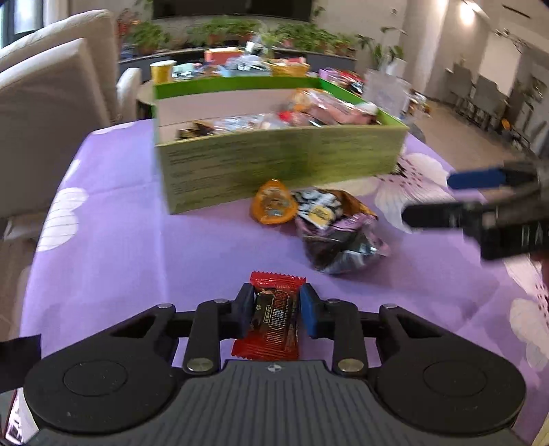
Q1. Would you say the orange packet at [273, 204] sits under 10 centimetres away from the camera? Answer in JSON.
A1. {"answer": false}

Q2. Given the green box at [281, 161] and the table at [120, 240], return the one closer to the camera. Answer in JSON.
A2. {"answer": "table"}

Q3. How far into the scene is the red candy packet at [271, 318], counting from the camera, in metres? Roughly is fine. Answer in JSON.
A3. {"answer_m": 0.14}

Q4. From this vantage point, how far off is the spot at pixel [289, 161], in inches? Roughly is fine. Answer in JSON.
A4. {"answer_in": 9}

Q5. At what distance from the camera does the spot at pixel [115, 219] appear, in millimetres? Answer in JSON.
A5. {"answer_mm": 200}

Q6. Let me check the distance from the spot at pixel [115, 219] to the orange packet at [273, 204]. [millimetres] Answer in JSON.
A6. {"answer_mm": 143}

